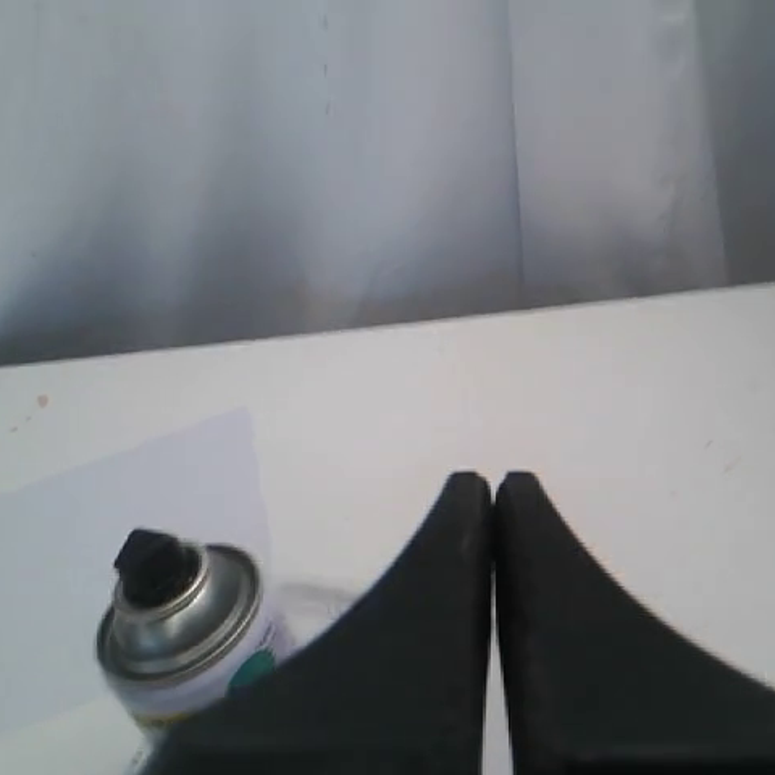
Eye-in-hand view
The in-plane displacement between the gripper axis and the can near (x=189, y=628) amounts to 9.6 centimeters to the left and 10.4 centimeters down.
